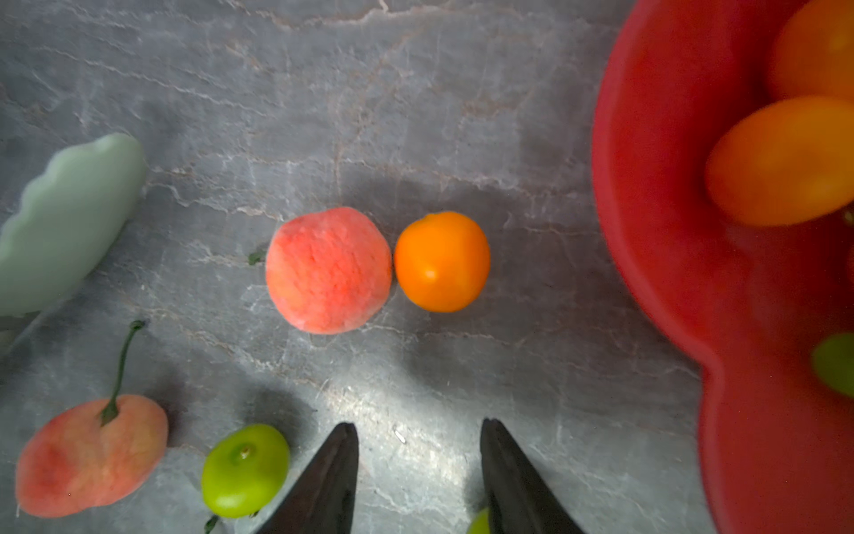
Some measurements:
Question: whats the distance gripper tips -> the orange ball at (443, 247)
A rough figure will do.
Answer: about 2 inches

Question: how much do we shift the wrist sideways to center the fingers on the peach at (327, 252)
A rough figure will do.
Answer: left 1 inch

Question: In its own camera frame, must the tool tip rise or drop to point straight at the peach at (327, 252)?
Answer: up

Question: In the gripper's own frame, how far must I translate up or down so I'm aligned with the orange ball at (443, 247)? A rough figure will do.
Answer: up 2 inches

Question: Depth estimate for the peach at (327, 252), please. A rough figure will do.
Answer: about 3 inches

